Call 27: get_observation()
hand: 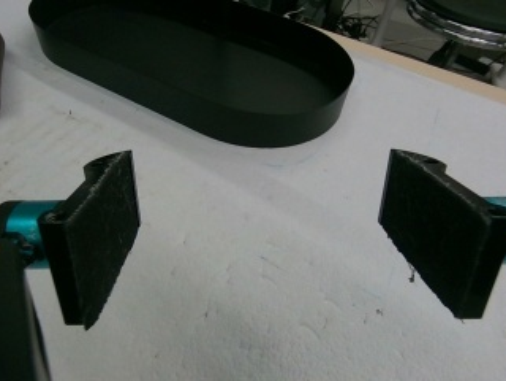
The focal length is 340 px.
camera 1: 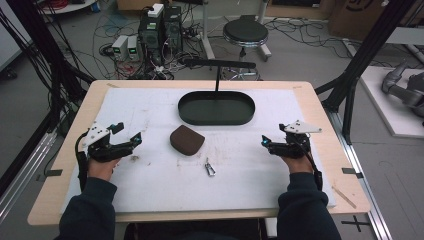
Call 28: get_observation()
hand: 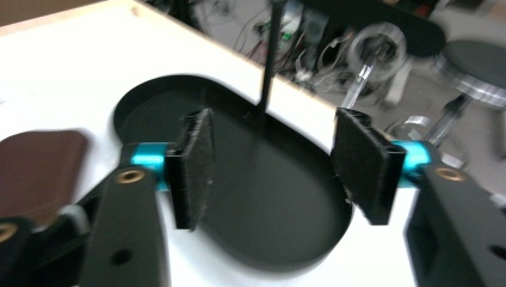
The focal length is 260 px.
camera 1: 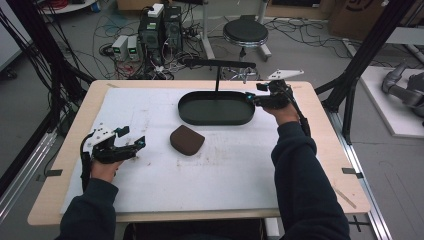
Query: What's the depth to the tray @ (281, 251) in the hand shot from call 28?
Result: Depth: 23.5 cm.
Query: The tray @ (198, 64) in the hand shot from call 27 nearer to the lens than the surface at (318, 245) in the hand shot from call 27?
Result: No
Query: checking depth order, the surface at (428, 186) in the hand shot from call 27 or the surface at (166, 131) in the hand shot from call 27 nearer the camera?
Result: The surface at (428, 186) in the hand shot from call 27 is closest.
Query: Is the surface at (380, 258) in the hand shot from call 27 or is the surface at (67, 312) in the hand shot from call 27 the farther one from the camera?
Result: That's the surface at (380, 258) in the hand shot from call 27.
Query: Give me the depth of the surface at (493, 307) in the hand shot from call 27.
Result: Roughly 18.4 cm.
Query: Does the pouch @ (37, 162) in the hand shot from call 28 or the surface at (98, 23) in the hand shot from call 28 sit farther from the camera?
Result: The surface at (98, 23) in the hand shot from call 28 is farther.
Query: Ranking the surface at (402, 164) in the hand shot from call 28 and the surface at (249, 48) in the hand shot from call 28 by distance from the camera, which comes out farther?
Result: The surface at (249, 48) in the hand shot from call 28 sits farther back.
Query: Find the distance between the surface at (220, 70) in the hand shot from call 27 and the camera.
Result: Approximately 30.2 cm.
